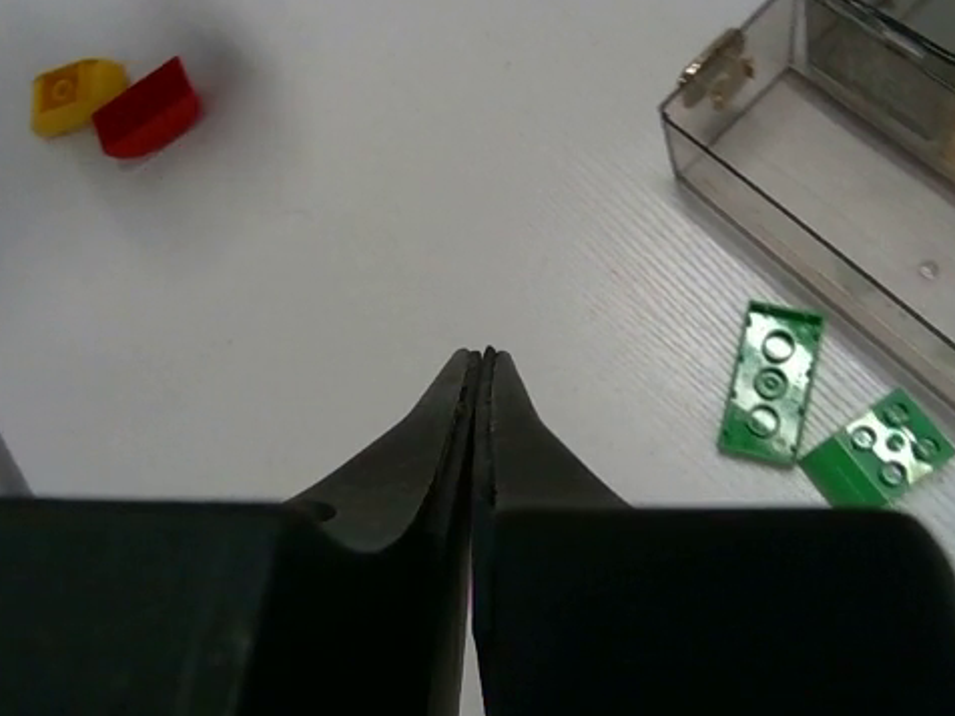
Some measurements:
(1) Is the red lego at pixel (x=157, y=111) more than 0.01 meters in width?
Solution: yes
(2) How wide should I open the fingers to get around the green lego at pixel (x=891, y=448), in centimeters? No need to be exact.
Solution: About 3 centimeters.
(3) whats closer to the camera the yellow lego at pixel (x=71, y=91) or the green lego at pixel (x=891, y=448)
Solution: The green lego, it seems.
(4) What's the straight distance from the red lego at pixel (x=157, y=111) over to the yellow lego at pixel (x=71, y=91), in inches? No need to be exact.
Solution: About 3 inches, straight-line.
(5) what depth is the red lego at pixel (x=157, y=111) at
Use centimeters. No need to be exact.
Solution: Roughly 44 centimeters from the viewpoint.
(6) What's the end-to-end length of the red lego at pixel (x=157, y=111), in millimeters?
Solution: 63 millimeters or so.
